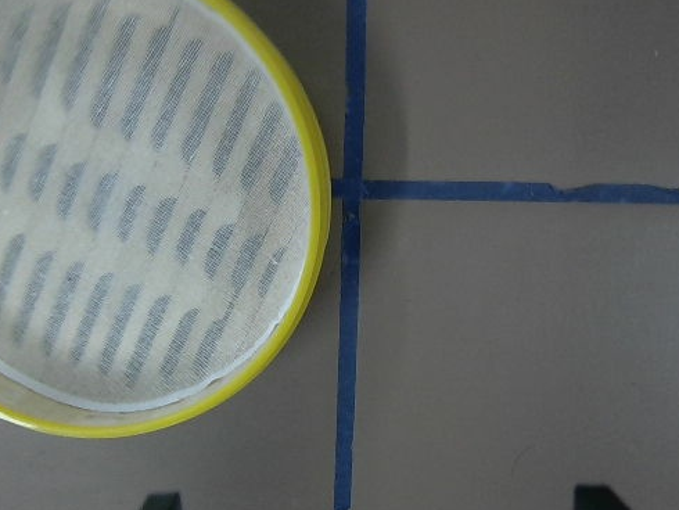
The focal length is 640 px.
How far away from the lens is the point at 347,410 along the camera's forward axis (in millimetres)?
371

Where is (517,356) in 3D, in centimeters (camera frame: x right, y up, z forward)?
(10.0, -5.7, 36.3)

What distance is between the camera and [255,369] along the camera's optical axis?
0.30 meters

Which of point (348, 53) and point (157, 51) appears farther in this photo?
point (348, 53)

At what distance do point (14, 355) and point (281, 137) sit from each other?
0.18 m

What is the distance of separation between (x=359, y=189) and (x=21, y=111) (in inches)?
6.83

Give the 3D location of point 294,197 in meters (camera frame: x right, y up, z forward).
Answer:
(-0.022, 0.028, 0.320)

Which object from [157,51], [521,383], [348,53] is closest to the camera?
[157,51]

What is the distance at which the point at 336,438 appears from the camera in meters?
0.37

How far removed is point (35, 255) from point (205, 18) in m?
0.15

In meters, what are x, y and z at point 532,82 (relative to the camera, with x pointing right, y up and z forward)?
(0.098, 0.088, 0.332)

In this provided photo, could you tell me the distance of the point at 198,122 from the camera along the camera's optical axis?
31.6 centimetres

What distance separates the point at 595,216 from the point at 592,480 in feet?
0.51

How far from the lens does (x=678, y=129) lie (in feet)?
1.10

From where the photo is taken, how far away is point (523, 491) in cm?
37.9

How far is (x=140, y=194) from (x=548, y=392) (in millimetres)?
248

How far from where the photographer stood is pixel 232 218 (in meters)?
0.32

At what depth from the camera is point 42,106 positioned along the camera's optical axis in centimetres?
31.6

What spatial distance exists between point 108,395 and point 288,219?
0.446 feet

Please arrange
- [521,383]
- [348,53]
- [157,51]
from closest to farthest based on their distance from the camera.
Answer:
[157,51] → [348,53] → [521,383]

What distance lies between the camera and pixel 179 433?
14.80 inches

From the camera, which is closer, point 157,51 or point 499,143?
point 157,51

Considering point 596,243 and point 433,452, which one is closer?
point 596,243
